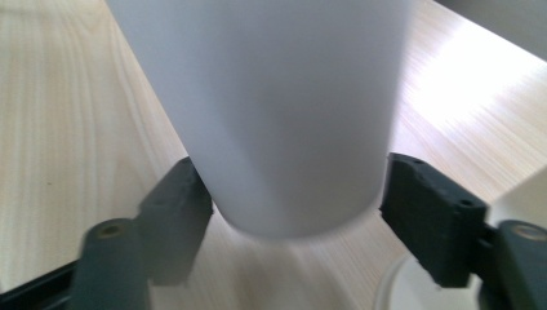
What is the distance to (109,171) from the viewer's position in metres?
0.143

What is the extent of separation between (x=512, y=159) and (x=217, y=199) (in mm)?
241

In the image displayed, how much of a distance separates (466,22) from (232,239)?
50.4 centimetres

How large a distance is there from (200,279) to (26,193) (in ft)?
0.296

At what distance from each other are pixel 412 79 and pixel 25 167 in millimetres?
302

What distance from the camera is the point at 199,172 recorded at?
78 mm

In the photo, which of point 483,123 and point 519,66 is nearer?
point 483,123

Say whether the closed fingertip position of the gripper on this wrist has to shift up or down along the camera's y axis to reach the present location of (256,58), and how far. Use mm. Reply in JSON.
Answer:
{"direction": "up", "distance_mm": 22}

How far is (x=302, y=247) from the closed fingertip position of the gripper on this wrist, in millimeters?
43

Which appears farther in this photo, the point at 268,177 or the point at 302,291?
the point at 302,291

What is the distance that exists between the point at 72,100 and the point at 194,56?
17.0 centimetres

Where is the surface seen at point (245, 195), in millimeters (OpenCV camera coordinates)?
(-7, 10, 68)

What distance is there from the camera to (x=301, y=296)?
0.389 feet

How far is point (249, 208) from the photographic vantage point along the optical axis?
0.230ft

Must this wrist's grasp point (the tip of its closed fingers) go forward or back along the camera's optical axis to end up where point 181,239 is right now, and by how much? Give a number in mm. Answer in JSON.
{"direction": "back", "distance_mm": 41}

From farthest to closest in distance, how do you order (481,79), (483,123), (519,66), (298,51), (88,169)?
(519,66)
(481,79)
(483,123)
(88,169)
(298,51)

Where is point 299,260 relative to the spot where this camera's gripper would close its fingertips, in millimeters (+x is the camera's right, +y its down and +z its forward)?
(4, 42, 17)

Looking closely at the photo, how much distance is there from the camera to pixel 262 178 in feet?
0.203

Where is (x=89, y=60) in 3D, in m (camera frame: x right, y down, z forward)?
(-0.136, -0.070, 0.206)

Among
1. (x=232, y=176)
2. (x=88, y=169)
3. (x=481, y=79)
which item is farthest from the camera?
(x=481, y=79)

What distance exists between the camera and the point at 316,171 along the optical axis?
6.0 centimetres

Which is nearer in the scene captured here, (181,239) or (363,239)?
(181,239)

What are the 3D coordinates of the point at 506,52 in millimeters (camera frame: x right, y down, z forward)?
(318, -140, 380)

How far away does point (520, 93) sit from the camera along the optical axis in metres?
0.299

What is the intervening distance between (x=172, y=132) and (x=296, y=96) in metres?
0.138

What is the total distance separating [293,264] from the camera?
12.7cm

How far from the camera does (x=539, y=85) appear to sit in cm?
32.4
